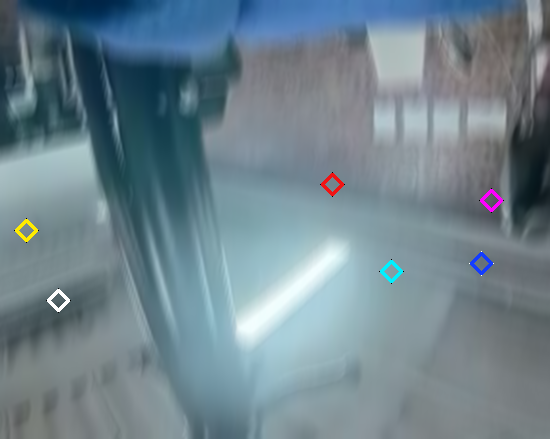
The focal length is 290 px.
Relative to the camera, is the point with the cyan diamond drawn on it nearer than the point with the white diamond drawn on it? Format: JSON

{"result": false}

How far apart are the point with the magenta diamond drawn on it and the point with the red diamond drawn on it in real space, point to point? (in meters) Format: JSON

{"result_m": 1.63}

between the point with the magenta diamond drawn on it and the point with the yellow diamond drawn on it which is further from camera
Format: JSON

{"result": "point with the yellow diamond drawn on it"}

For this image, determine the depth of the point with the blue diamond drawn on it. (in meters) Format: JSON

{"result_m": 2.25}

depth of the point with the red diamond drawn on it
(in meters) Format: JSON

{"result_m": 3.33}

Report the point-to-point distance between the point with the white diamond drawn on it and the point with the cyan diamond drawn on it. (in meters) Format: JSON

{"result_m": 3.34}

